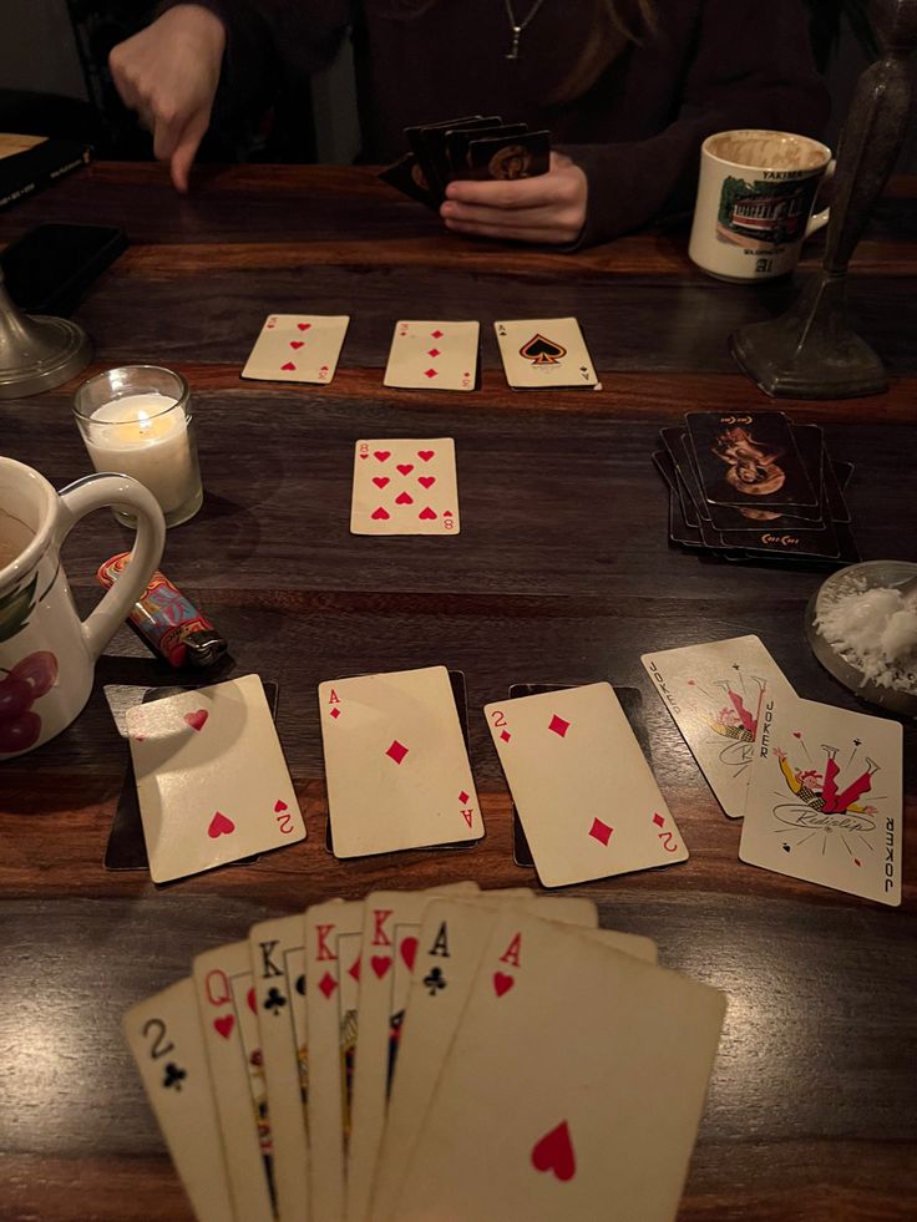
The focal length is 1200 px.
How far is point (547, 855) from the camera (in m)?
0.413
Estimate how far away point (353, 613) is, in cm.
49.5
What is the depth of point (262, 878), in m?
0.406
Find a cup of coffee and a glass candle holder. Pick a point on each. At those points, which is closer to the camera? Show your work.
Cup of coffee: pixel (756, 202), depth: about 66.9 cm
Glass candle holder: pixel (143, 435), depth: about 51.6 cm
Comparison: 51.6 < 66.9
Closer: glass candle holder
